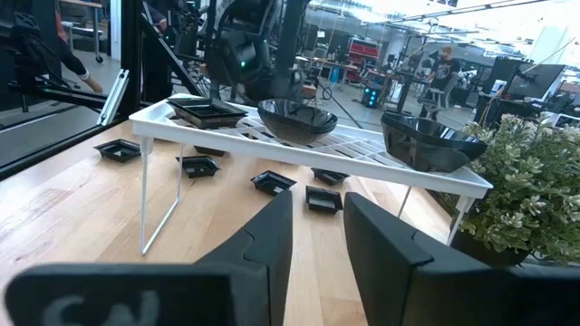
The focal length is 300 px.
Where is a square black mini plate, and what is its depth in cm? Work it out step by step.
Position in the image: (270, 182)
Endpoints: (255, 176), (286, 189)
Size in the image = √((286 − 255)² + (189 − 176)²) = 34 px
True size ≈ 5.6 cm
Distance = focal length × true size ÷ size in the image = 300 × 5.6 ÷ 34 = 49.4 cm
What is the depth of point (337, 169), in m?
0.267
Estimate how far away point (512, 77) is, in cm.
352.2
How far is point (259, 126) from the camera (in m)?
0.303
